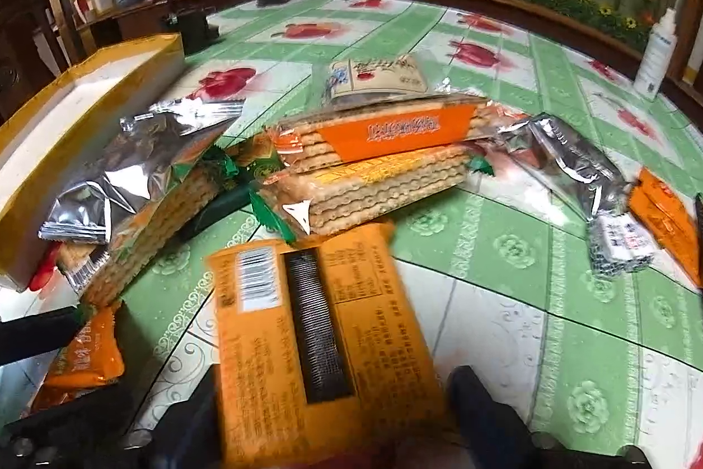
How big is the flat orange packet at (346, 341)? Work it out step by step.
Real size ≈ 6.7 cm
Edge pixels: (220, 361), (420, 330)
Apparent size = √((420 - 220)² + (361 - 330)²) = 202 px
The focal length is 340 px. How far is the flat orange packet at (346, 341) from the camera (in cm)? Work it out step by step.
Distance from the camera = focal length · real size / apparent size = 340 · 6.7 / 202 = 11.3 cm
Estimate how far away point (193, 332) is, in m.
0.134
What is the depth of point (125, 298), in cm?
14.3
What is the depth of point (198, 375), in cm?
12.3
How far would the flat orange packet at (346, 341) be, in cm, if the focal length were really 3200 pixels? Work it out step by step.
Distance from the camera = focal length · real size / apparent size = 3200 · 6.7 / 202 = 106.1 cm
